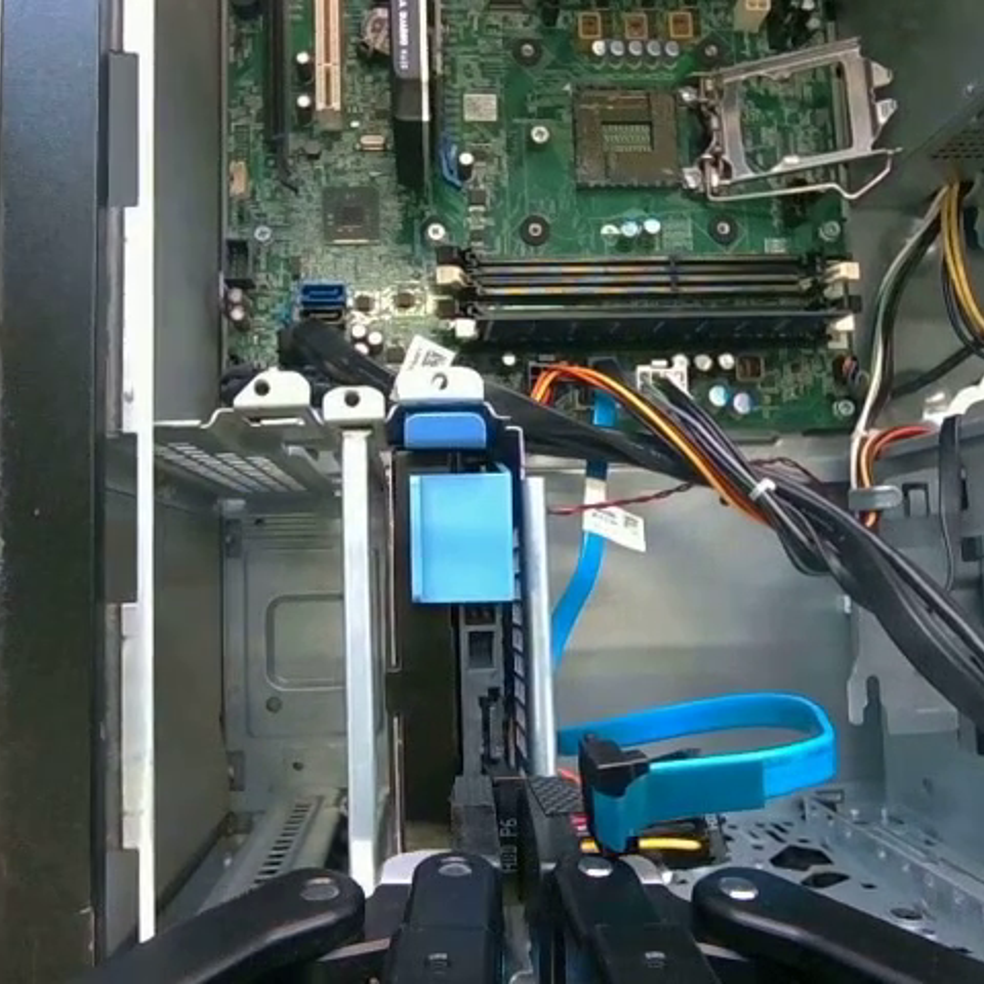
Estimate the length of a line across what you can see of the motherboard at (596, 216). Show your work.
Physical span ≈ 24.3 cm
Opposite edges: (226, 216), (845, 216)
Apparent span = 845 - 226 = 619 px
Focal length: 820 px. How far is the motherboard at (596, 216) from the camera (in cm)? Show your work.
Depth = focal length · physical span / apparent span = 820 · 24.3 / 619 = 32.2 cm
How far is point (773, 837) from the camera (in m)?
0.288
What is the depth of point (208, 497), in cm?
29.3
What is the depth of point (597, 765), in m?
0.121
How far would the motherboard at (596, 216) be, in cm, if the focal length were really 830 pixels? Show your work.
Depth = focal length · physical span / apparent span = 830 · 24.3 / 619 = 32.6 cm
